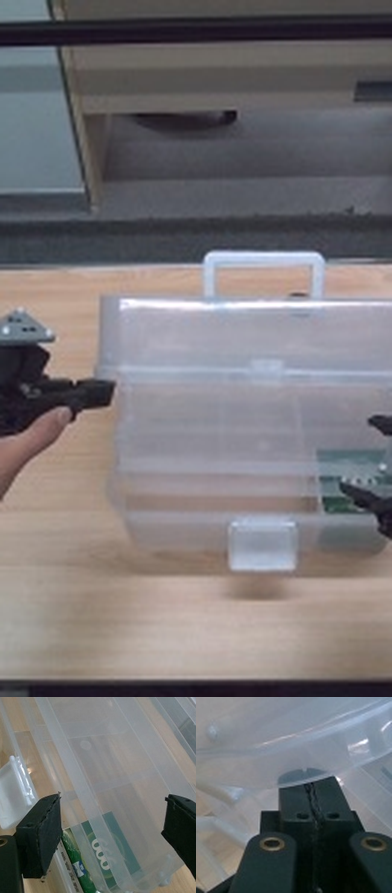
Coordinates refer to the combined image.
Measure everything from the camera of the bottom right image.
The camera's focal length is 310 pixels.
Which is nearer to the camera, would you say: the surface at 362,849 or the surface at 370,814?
the surface at 362,849
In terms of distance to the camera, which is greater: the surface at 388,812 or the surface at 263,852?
the surface at 388,812
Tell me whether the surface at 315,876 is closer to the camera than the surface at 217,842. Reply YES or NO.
YES
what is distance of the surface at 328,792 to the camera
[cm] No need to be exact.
~10 cm
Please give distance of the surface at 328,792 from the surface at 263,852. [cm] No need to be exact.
~3 cm
